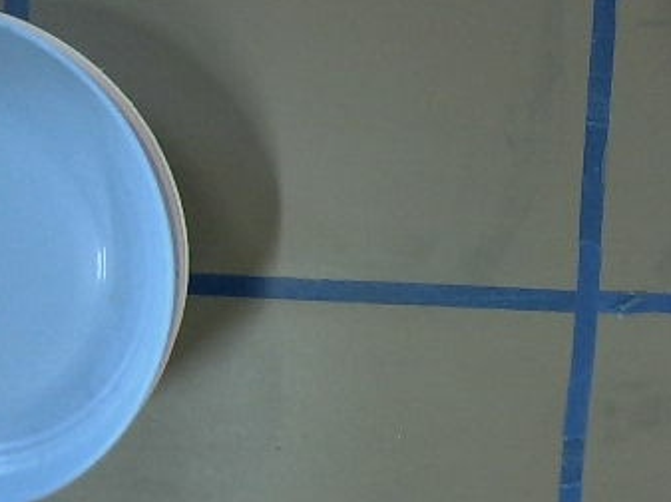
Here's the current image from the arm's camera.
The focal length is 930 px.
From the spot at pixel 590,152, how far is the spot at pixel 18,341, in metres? My estimate is 0.257 metres.
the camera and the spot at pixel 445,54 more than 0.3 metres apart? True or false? true
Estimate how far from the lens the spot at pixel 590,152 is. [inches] That's 15.0 inches.
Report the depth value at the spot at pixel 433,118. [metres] The spot at pixel 433,118 sits about 0.387 metres away.
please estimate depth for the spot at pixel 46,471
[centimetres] The spot at pixel 46,471 sits about 40.6 centimetres away.
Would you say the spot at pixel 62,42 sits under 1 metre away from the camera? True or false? true
